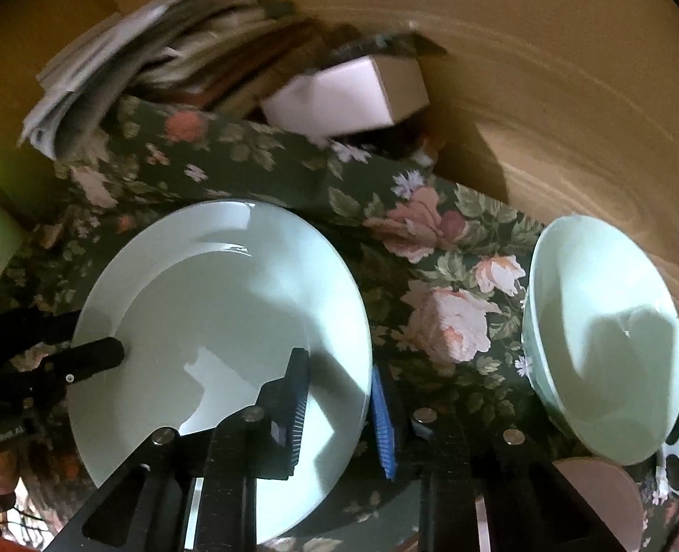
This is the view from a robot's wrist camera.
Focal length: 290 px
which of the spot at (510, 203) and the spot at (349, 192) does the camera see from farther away the spot at (510, 203)
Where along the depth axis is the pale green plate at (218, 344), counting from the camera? 14.7 cm
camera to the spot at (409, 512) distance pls 10.5 cm
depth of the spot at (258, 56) 11.9 cm
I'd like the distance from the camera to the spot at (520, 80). 11.2 cm
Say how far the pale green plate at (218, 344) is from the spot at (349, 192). 10.4 cm
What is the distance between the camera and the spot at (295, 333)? 13.5 cm
